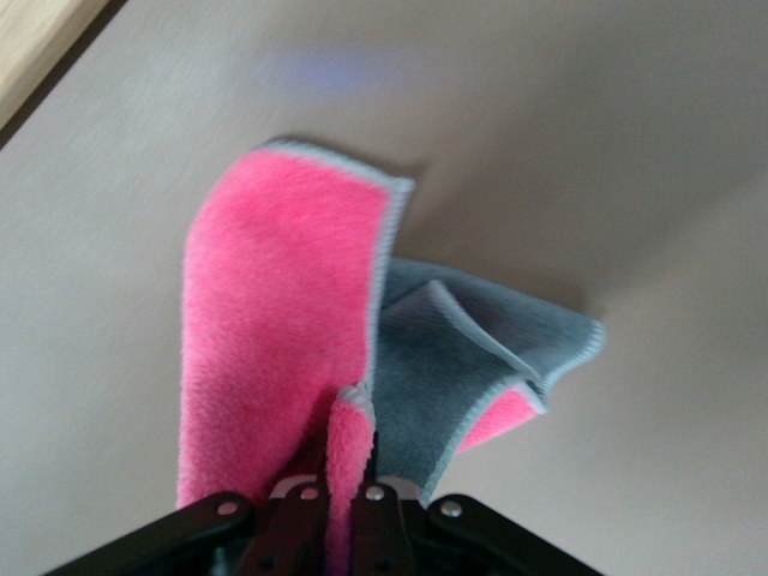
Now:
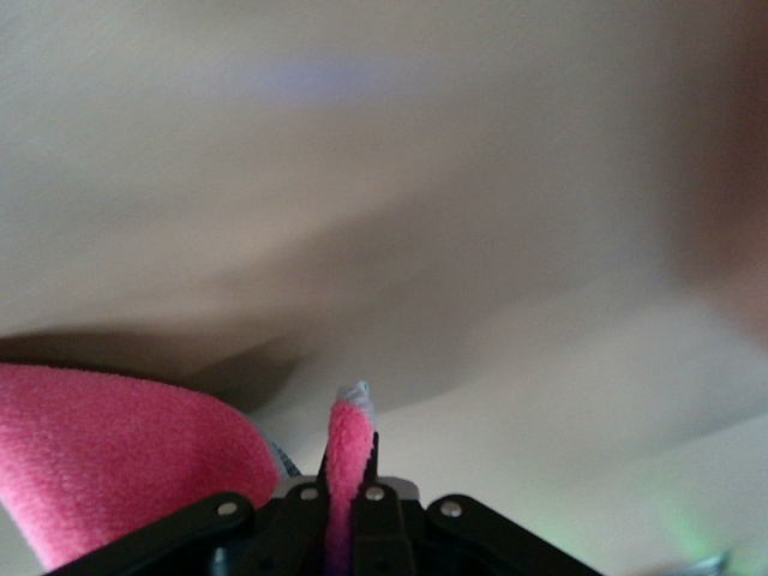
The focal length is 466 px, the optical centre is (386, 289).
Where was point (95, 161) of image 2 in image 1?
out of view
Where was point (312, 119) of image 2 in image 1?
out of view
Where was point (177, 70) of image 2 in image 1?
out of view
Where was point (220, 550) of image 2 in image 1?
on the gripper
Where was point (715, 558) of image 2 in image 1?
out of view
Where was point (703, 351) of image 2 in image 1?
out of view
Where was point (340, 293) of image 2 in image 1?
out of view
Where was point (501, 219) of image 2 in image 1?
out of view
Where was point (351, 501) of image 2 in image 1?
on the gripper
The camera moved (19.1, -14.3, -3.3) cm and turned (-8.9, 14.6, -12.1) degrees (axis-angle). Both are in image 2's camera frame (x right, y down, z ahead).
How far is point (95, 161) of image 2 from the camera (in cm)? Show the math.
Same point in image 1: out of view, so can't triangulate
Depth by eye ≈ 13.3 cm
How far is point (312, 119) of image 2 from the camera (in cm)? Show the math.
Same point in image 1: out of view, so can't triangulate
Depth by eye ≈ 13.8 cm
